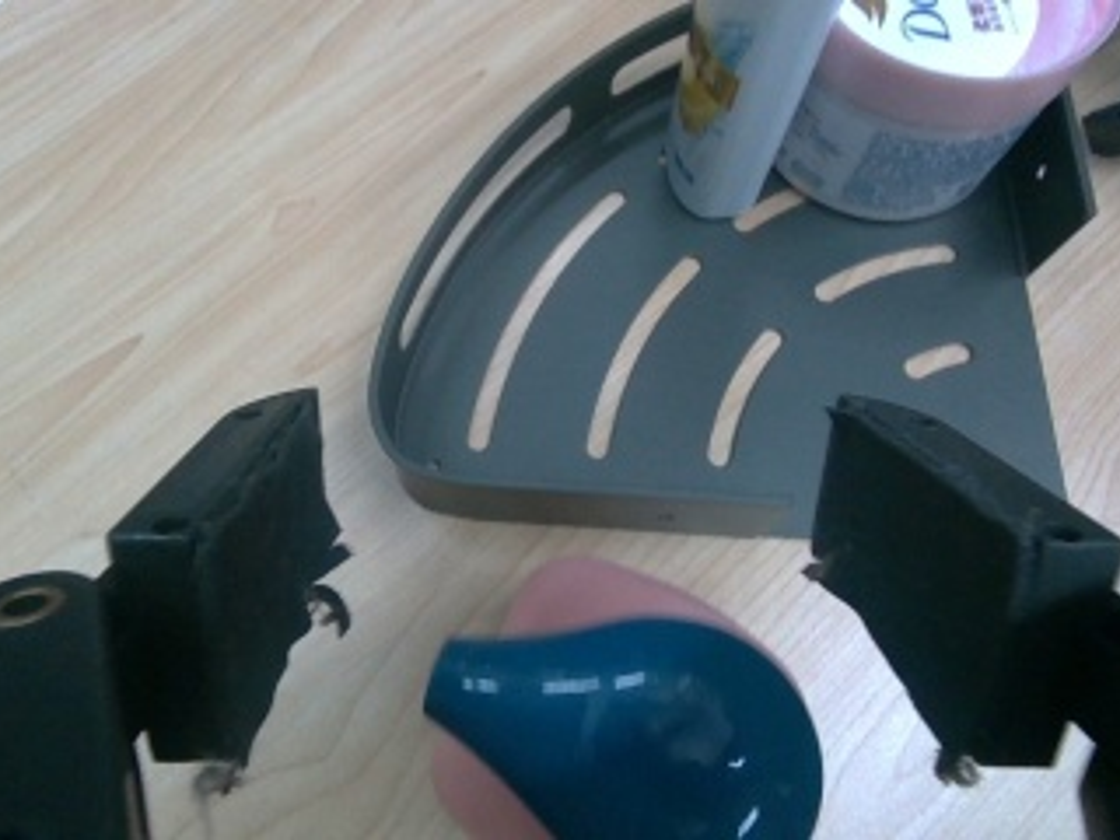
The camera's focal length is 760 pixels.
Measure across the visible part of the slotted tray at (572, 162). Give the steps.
Actual span ≈ 21.7 cm
Opposite edges: (421, 246), (1030, 315)
Span in the image = √((1030 - 421)² + (315 - 246)²) = 613 px
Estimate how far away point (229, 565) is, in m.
0.074
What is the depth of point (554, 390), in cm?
26.6
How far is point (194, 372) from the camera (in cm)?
27.7
